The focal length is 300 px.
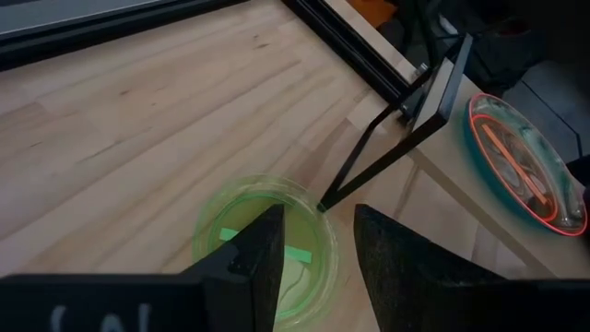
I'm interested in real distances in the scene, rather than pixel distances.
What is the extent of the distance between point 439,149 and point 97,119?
0.32 m

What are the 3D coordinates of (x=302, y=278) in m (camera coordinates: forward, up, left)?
(0.305, -0.112, -0.006)

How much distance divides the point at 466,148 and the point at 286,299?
22.3cm

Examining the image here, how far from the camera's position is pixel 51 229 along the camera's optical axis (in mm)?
228

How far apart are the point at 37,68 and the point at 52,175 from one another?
0.375ft

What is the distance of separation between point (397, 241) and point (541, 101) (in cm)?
431.3

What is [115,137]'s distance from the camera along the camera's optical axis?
28.3cm

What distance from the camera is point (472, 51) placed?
17.24 inches

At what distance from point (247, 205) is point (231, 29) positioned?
275 mm

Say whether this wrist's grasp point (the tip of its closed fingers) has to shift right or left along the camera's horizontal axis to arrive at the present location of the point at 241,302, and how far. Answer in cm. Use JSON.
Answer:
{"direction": "left", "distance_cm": 2.0}

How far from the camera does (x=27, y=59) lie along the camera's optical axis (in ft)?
0.90

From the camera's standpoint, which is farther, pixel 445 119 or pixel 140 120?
pixel 140 120

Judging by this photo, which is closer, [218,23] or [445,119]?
[445,119]

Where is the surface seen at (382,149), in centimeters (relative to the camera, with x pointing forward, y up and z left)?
(46.5, 3.0, -13.2)

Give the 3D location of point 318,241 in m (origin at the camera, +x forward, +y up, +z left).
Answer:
(0.333, -0.080, -0.024)

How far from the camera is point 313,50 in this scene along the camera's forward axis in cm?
50.9

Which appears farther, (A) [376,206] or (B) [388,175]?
(B) [388,175]

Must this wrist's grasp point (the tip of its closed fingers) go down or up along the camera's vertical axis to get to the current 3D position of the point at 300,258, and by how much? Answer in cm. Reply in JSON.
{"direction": "down", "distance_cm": 7.5}

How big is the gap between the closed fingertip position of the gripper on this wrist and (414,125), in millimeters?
168

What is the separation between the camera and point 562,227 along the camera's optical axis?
277 millimetres

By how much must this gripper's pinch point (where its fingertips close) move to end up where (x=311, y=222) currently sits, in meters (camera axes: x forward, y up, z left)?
(0.230, -0.042, -0.005)

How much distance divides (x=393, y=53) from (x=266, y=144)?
421 mm

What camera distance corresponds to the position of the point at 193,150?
315 mm

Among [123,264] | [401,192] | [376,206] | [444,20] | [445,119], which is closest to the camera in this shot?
[445,119]

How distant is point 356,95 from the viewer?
503 millimetres

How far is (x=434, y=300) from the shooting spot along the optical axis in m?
0.06

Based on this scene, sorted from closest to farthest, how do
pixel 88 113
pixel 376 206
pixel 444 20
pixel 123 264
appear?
pixel 123 264, pixel 88 113, pixel 376 206, pixel 444 20
